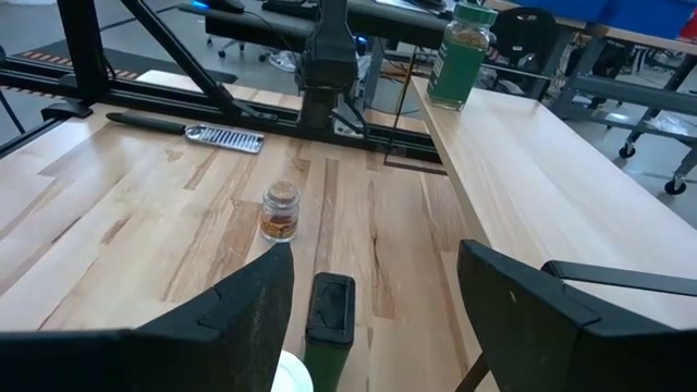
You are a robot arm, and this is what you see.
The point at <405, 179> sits 56 centimeters from the camera.
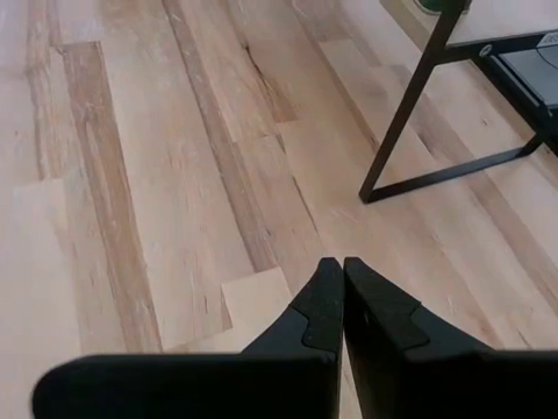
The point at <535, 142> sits 36 centimeters from the camera.
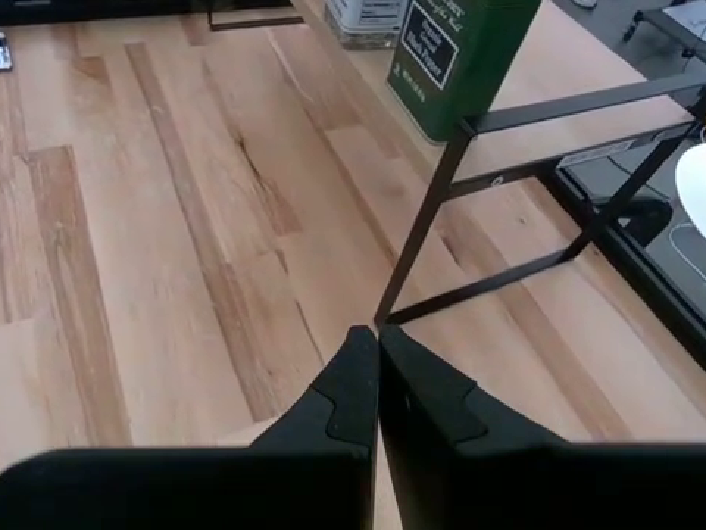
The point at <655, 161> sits 34 centimeters from the camera.
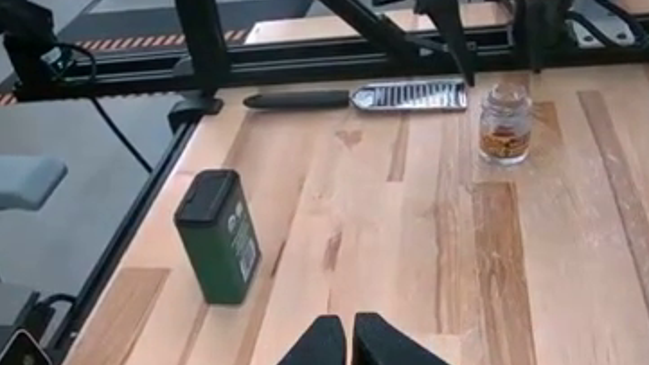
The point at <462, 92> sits 61 centimeters from the camera.
